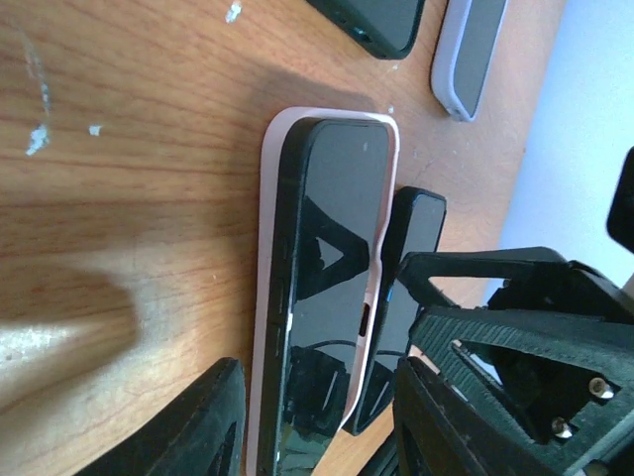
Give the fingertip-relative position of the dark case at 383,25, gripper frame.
2.1 cm to the right, 8.3 cm up, 7.7 cm forward.
